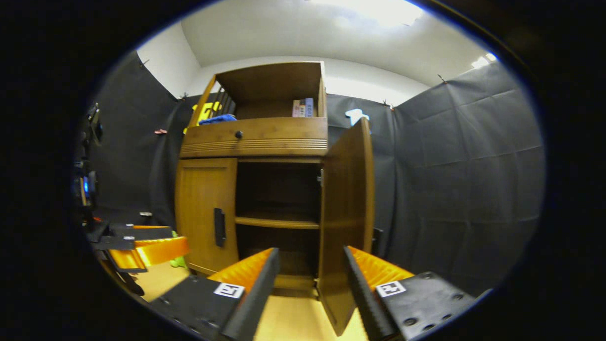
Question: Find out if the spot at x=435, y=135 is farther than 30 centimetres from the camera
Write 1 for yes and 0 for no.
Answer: 1

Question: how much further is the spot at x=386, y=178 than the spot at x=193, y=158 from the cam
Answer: Something like 54.7 centimetres.

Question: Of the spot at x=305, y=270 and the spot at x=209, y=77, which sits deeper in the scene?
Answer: The spot at x=209, y=77 is further.

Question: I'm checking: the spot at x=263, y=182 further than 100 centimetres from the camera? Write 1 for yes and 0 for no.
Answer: 0

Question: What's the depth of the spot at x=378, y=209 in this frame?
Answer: Its depth is about 101.1 centimetres.

